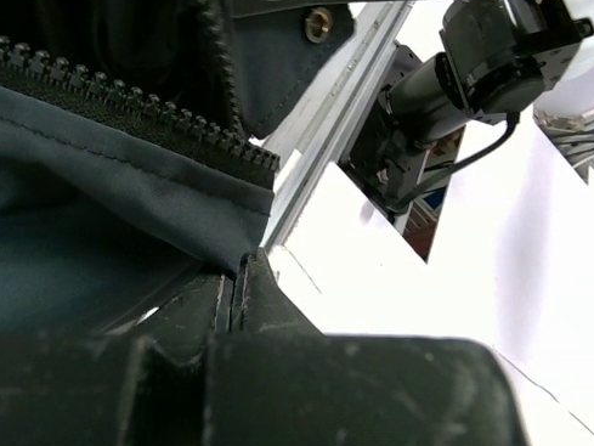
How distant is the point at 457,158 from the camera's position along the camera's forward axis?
49.3 centimetres

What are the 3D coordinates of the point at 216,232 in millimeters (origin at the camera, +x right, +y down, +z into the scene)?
(-19, 2, 112)

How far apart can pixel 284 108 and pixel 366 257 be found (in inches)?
8.66

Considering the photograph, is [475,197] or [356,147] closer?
[356,147]

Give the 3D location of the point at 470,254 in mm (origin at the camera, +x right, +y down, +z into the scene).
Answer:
(157, 28, 448)

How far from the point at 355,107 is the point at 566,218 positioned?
35.8cm

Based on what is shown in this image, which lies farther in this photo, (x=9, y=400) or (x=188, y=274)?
(x=188, y=274)

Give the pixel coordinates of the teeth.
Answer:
[88,89]

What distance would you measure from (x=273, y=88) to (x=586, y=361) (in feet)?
1.689

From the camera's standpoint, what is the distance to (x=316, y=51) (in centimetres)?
14.2

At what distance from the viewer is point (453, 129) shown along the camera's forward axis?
1.329 feet

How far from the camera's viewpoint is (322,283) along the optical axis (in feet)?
1.027

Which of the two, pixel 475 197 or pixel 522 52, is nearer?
pixel 522 52

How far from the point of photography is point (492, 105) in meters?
0.351

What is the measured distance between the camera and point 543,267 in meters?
0.528

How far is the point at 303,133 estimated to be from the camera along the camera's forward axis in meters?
0.365

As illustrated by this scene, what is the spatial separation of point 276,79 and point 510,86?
0.252 m

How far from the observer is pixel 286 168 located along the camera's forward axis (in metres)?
0.334
